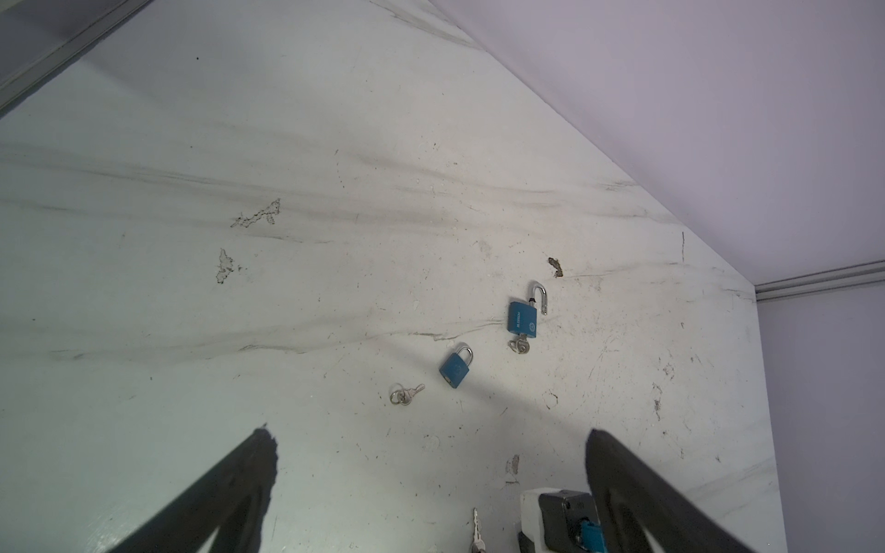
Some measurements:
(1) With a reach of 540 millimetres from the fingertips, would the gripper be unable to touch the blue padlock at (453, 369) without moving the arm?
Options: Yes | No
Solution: No
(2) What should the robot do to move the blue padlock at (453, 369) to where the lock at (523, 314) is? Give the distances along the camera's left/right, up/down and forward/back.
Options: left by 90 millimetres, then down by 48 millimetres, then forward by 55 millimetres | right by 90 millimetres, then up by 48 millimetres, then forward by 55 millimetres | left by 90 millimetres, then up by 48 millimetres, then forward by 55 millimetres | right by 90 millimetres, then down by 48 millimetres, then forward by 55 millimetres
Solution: right by 90 millimetres, then up by 48 millimetres, then forward by 55 millimetres
